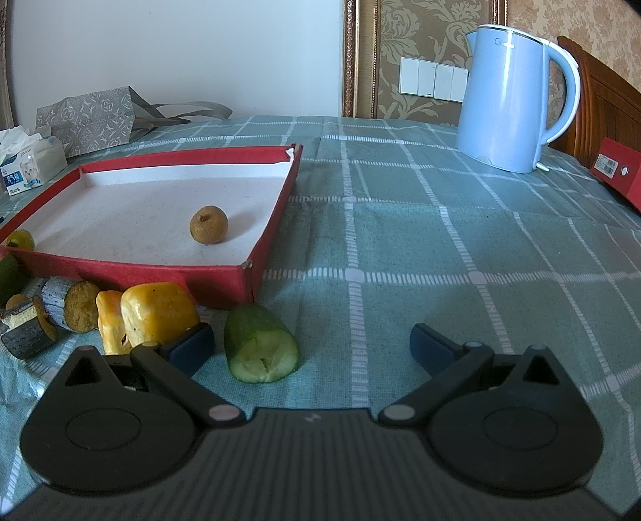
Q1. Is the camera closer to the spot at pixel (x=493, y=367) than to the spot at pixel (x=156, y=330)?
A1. yes

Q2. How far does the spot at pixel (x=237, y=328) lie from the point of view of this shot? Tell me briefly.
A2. Somewhere near 13.2 cm.

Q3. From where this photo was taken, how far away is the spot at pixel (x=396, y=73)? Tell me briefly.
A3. Somewhere near 57.6 cm.

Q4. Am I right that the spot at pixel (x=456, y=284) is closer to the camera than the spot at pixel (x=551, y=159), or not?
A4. yes

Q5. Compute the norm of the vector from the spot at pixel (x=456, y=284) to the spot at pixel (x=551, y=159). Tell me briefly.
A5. Roughly 55.4 cm in a straight line.

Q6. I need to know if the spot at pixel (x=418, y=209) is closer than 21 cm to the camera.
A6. no

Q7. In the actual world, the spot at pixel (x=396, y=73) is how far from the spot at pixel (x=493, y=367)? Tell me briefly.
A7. Approximately 68.6 cm.

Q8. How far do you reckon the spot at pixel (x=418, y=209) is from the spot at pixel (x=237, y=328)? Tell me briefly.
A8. Estimated: 20.6 cm.

